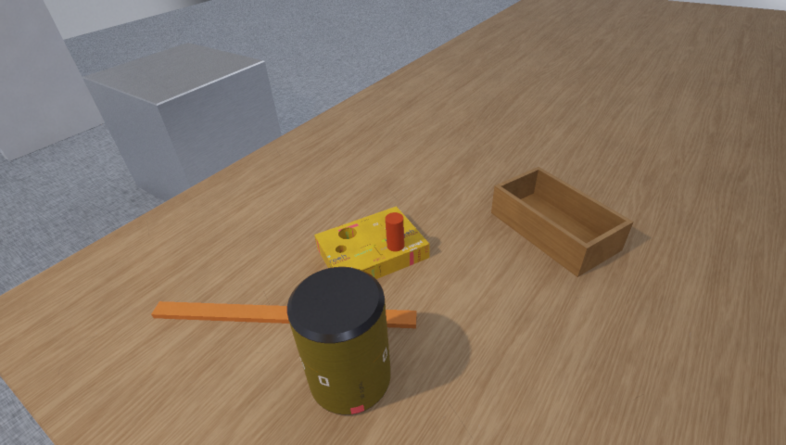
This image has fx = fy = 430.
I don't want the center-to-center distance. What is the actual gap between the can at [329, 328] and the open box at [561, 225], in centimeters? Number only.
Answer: 23.0
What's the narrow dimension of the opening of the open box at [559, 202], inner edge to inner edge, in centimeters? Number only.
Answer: 6.6
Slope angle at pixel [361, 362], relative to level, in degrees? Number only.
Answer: 90
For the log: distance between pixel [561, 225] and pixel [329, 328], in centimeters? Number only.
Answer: 35.2
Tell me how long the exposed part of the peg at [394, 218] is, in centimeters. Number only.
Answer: 4.1
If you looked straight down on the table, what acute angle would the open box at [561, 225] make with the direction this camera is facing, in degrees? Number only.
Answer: 30
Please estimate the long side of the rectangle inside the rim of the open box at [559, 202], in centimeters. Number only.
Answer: 13.0
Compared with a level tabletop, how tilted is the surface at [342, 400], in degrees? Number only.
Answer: 90
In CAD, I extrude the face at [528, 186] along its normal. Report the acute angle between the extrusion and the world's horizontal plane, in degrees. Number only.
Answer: 0
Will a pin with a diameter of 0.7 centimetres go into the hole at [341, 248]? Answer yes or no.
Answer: yes
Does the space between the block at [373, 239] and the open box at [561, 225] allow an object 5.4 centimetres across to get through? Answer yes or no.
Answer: yes
